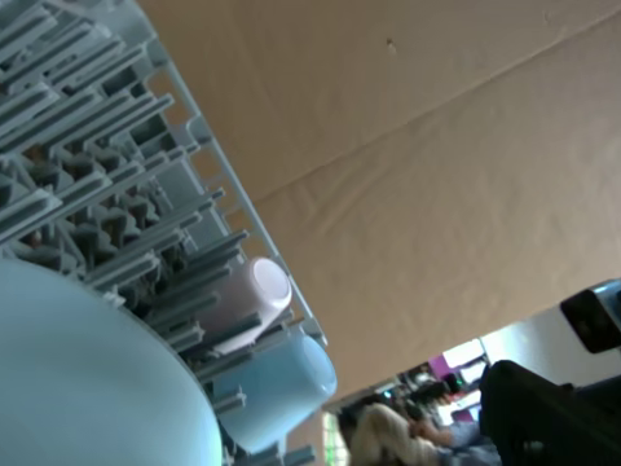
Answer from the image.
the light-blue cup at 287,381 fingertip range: 24.3 centimeters.
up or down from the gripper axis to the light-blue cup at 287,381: Down.
